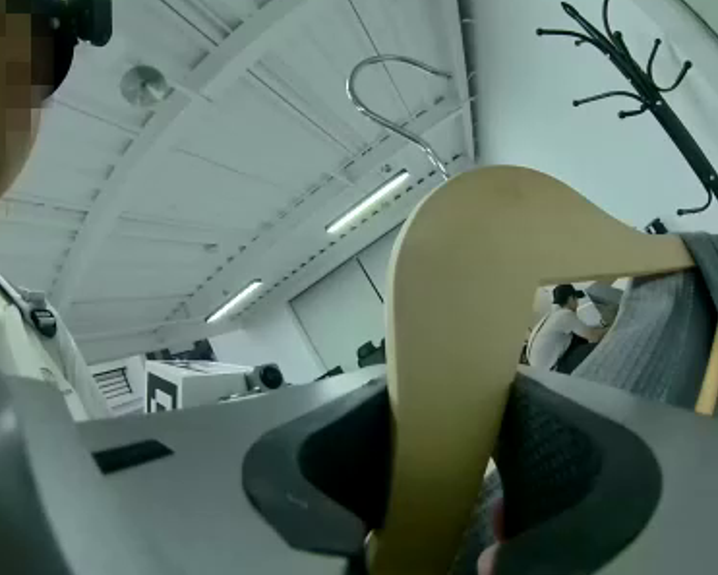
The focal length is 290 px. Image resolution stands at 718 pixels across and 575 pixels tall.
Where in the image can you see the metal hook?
[353,91]

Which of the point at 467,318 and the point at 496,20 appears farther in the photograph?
the point at 496,20

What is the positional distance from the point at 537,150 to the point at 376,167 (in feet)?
5.50

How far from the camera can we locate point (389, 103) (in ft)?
7.58

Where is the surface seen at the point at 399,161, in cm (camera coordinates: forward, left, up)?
(339.5, -45.4, 155.0)

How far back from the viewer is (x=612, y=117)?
32.40 inches

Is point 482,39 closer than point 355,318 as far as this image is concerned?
Yes

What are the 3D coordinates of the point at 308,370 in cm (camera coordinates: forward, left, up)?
(552.9, 92.1, -149.3)

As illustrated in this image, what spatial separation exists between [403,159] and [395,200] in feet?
4.35

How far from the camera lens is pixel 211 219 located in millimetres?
2855

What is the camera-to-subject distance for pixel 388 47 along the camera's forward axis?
64.88 inches

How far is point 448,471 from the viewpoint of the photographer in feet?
0.32

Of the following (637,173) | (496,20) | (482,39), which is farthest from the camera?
(482,39)

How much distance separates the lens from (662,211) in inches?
34.28

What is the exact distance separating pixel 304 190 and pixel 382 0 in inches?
84.28

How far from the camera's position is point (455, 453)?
96 mm

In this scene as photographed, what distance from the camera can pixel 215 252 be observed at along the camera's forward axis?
3509 millimetres

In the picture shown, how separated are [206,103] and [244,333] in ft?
16.87
